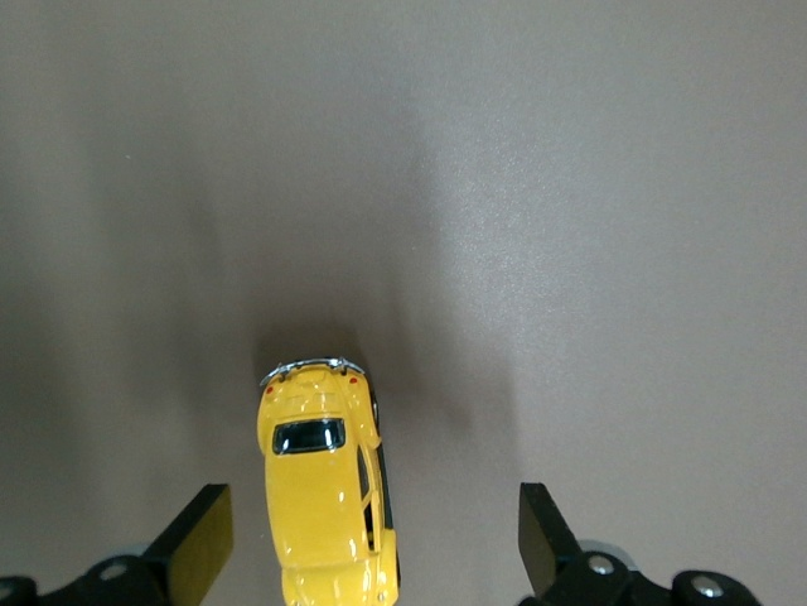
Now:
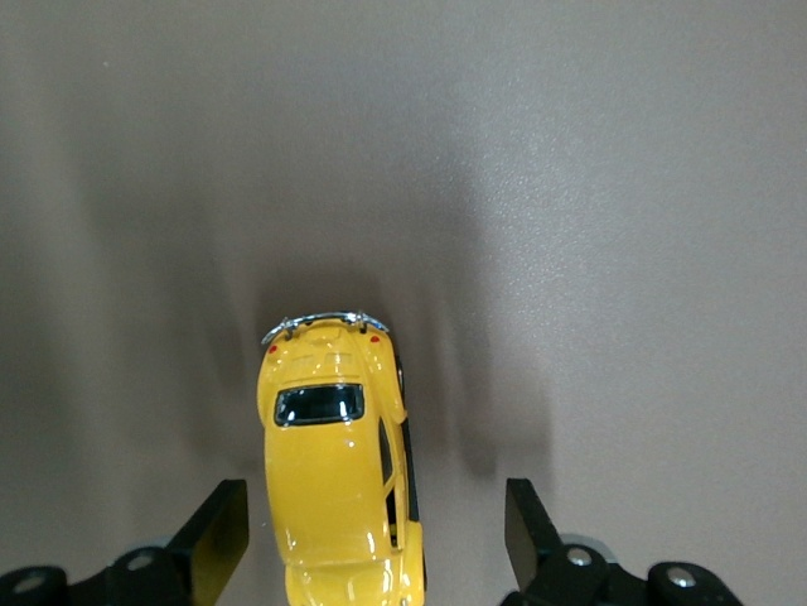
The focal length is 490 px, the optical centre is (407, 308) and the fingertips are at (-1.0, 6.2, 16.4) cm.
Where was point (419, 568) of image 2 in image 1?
[393, 567]
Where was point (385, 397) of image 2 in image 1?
[362, 427]
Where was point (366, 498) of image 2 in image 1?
[348, 511]
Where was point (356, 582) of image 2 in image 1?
[340, 581]
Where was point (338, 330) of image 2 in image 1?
[323, 373]
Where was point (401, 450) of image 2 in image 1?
[376, 469]
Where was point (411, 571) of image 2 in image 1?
[387, 569]
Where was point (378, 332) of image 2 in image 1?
[356, 374]
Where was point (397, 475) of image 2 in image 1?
[373, 491]
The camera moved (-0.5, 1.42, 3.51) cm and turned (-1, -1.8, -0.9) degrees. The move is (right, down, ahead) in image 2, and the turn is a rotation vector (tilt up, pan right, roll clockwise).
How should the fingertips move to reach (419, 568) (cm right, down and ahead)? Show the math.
Match in image 1: (393, 567)
Lens distortion: small
Without the rotation = (393, 567) rotated by (1, 1.8, 0.9) degrees = (404, 556)
Shift in x = 404 - 419 = -15 px
Pixels from centre = 404 - 407 = -3 px
Depth = (focal length × move right - pixels from centre × move ahead) / shift = (490 × (-0.5) - (-3) × 3.51) / (-15) = (-245 - (-10.53)) / (-15) = -234.47 / (-15) = 15.6 cm
Right of the camera = (x - centre x) × depth / focal length = (419 - 407) × 15.6 / 490 = 0.4 cm
Down from the camera = (y - centre y) × depth / focal length = (568 - 308) × 15.6 / 490 = 8.3 cm
From the fingertips = (right, down, depth) - fingertips = (0.4, 8.3, 15.6) - (-1.0, 6.2, 16.4) = (1.4, 2.1, -0.8) cm
Would closing now pinch that exact spot? no
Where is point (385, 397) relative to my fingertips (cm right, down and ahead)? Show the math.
Match in image 1: (362, 427)
Lens distortion: small
Without the rotation = (362, 427) rotated by (1, 1.8, 0.9) degrees = (376, 417)
Shift in y = 417 - 397 = 20 px
Pixels from centre = 417 - 308 = 109 px
Depth = (focal length × move down - pixels from centre × move ahead) / shift = (490 × 1.42 - 109 × 3.51) / 20 = (695.8 - 382.59) / 20 = 313.21 / 20 = 15.7 cm
Right of the camera = (x - centre x) × depth / focal length = (385 - 407) × 15.7 / 490 = -0.7 cm
Down from the camera = (y - centre y) × depth / focal length = (397 - 308) × 15.7 / 490 = 2.9 cm
From the fingertips = (right, down, depth) - fingertips = (-0.7, 2.9, 15.7) - (-1.0, 6.2, 16.4) = (0.3, -3.3, -0.7) cm
Would closing now pinch that exact spot? no
